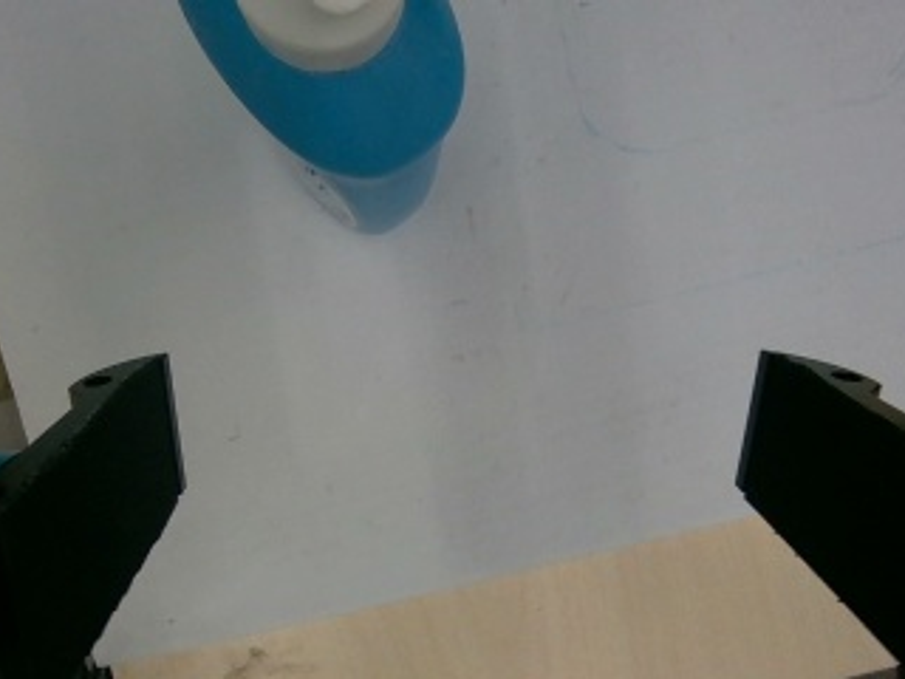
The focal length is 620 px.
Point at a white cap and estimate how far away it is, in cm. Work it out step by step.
Location: (323, 35)
Edge pixels: (255, 35), (388, 35)
Span in pixels = 388 − 255 = 133 px
Actual span ≈ 2.5 cm
Distance = focal length × actual span ÷ span in pixels = 620 × 2.5 ÷ 133 = 11.7 cm
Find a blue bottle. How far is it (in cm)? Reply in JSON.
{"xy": [340, 69], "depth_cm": 12.2}
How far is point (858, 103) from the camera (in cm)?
30.1
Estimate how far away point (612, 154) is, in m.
0.30
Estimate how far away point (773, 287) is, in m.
0.31
